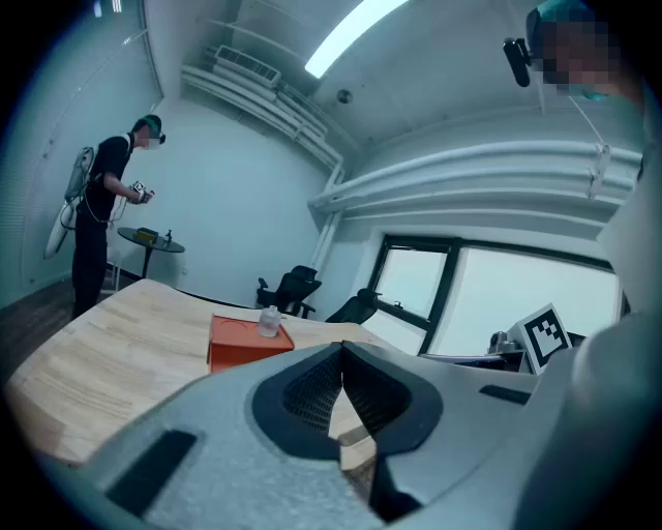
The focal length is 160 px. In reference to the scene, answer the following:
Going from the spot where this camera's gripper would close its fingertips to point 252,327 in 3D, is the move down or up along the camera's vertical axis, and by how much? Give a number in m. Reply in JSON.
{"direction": "down", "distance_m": 0.151}

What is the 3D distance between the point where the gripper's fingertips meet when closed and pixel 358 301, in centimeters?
160.1

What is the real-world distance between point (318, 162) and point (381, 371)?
3.034m

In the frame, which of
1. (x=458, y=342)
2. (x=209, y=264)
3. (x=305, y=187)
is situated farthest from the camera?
(x=305, y=187)

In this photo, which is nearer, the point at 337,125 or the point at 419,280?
the point at 419,280

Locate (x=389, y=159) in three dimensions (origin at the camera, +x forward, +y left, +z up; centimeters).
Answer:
(193.3, -77.9, 151.3)

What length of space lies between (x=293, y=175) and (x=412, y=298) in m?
2.436

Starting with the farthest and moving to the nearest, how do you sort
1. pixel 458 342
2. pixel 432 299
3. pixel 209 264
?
pixel 209 264
pixel 432 299
pixel 458 342

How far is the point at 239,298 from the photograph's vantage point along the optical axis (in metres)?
2.090

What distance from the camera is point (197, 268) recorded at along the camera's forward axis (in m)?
1.701

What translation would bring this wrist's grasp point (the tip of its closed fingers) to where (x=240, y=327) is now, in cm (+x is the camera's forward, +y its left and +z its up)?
(31.5, 30.2, -14.1)

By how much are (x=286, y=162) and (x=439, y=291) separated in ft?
8.851

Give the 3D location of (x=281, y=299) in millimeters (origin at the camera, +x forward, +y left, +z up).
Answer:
(1773, 630, -409)

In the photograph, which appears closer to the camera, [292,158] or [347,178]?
[292,158]

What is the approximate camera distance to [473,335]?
3.285 ft

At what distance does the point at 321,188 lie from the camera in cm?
256.5

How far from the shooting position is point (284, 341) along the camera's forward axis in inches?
18.10

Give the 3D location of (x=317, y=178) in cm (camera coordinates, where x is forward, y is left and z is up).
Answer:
(248.8, 31.2, 149.7)

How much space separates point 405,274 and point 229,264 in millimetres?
2312

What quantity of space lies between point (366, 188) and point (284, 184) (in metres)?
1.309

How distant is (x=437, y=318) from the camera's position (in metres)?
1.244

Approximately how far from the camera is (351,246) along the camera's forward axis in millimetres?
2121

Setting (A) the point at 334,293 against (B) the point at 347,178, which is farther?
(B) the point at 347,178

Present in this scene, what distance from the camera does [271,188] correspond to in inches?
82.92

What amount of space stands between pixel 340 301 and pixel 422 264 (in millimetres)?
1058

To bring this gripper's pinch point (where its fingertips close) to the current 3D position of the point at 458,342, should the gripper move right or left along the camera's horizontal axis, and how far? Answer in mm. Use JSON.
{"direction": "right", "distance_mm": 1071}

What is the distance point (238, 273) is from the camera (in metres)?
2.035
